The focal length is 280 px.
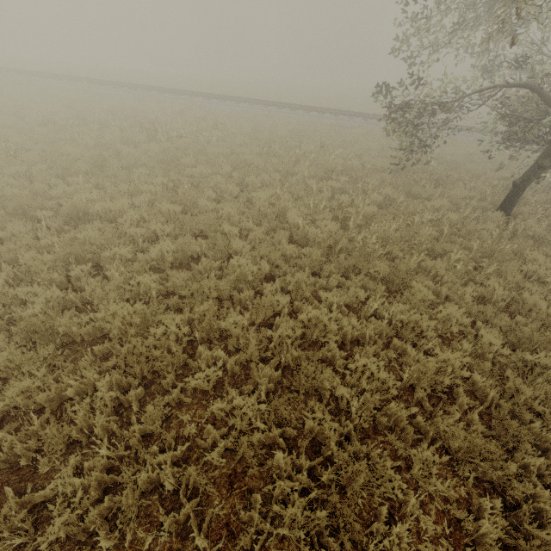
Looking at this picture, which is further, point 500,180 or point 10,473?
point 500,180

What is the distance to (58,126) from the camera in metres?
12.2

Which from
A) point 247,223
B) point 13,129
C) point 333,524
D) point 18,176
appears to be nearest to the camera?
point 333,524

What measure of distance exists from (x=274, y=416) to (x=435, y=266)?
507cm

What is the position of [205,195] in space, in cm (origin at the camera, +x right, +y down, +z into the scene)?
(-220, -250, 865)

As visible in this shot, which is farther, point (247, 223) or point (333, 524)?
point (247, 223)

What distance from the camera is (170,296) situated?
5578 millimetres

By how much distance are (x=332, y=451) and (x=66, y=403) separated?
345cm

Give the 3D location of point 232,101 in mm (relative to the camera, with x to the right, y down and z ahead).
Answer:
(-3346, -13418, 21203)

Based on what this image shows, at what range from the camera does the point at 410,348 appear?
4703 mm

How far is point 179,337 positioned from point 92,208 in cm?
470

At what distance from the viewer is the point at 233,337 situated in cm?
473

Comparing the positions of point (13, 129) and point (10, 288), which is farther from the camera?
point (13, 129)

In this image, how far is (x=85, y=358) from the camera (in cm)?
424

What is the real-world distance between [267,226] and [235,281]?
2.71 m

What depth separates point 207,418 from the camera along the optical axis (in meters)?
3.82

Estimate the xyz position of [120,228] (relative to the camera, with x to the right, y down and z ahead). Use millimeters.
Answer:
(-3717, -1122, 6590)

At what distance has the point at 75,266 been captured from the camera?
18.1 feet

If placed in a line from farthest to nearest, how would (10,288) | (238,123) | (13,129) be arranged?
(238,123) > (13,129) > (10,288)

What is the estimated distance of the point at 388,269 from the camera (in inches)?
237

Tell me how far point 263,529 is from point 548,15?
15.4 m

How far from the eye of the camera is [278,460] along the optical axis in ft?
10.9
